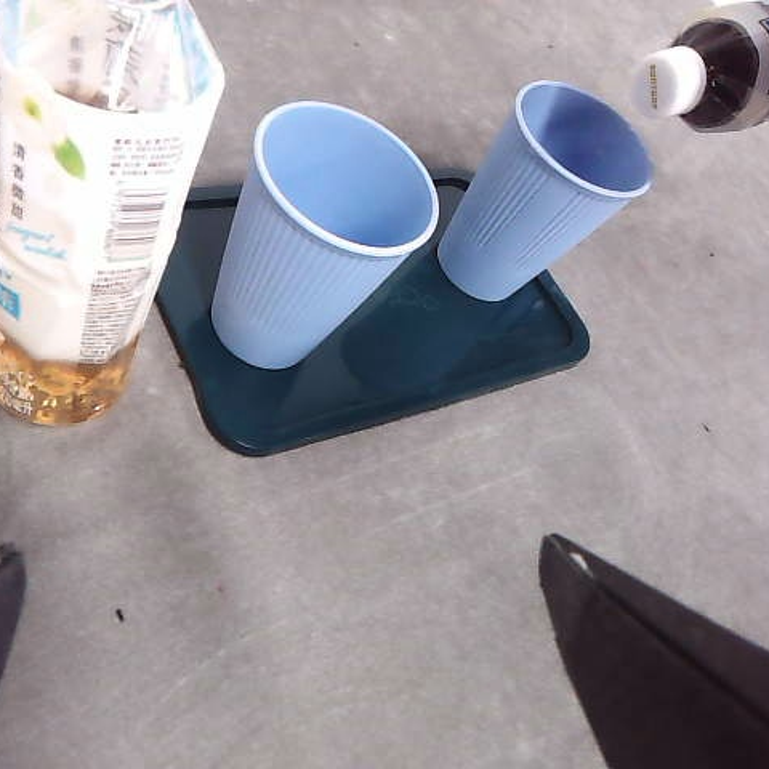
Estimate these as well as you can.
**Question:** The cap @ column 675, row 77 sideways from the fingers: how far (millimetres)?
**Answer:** right 209 millimetres

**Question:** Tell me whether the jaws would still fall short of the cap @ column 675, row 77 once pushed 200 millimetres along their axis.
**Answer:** yes

